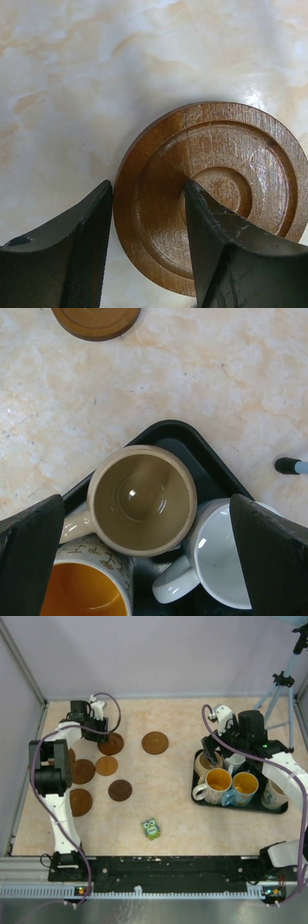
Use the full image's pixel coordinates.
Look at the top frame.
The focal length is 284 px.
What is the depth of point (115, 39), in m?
0.14
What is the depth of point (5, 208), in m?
0.15
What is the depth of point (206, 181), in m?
0.15
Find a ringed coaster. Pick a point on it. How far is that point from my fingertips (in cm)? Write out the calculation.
Where the fingertips would meet: pixel (148, 187), depth ≈ 14.9 cm
Ringed coaster: pixel (246, 164), depth ≈ 14.8 cm
Ahead = object depth - fingertip depth = 14.8 - 14.9 = -0.1 cm
Right of the fingertips ≈ 5.1 cm
Down from the fingertips ≈ -1.2 cm
Straight-line distance = √(ahead² + right² + down²) = √((-0.1)² + 5.1² + (-1.2)²) = 5.2 cm
